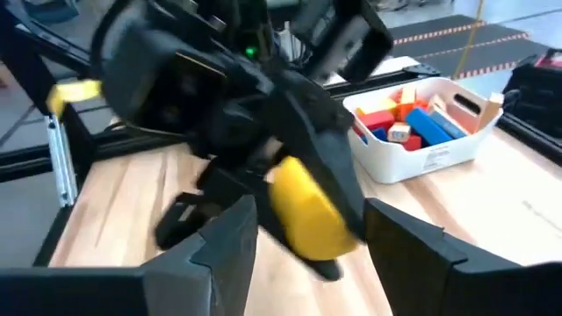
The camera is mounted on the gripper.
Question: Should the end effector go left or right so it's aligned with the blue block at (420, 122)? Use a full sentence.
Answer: In this image, the blue block at (420, 122) sits on the gripper's right.

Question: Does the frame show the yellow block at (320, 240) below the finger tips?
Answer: Yes.

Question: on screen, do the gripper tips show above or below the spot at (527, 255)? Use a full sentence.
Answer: In the camera image, the gripper tips are above the spot at (527, 255).

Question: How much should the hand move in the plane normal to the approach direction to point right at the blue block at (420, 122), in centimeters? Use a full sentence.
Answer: In gripper coordinates, pointing the fingers straight at the blue block at (420, 122) calls for a shift of 18.5 centimeters right and 3.8 centimeters down.

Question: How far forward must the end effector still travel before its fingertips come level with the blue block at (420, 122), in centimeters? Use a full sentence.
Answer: The approach depth from the fingertips to the blue block at (420, 122) is about 31.0 centimeters.

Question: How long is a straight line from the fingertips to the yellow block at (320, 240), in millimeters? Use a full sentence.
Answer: The yellow block at (320, 240) lies roughly 14 millimeters from the fingertips.

